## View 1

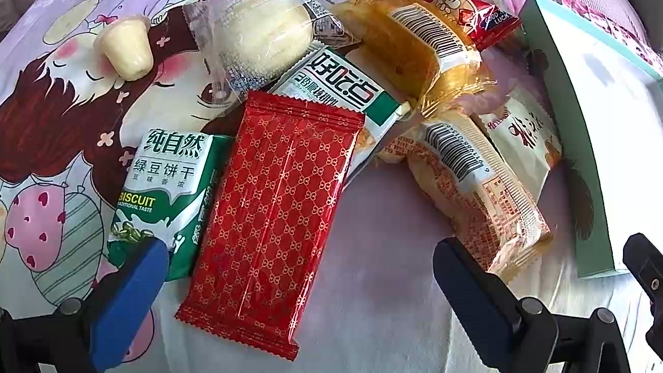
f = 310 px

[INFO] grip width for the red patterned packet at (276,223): 2.1 inches.
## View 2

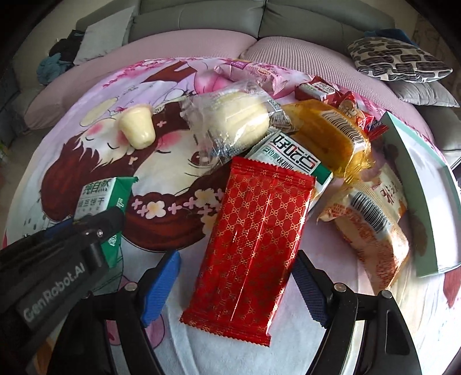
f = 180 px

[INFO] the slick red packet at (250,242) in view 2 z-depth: 4.1 inches.
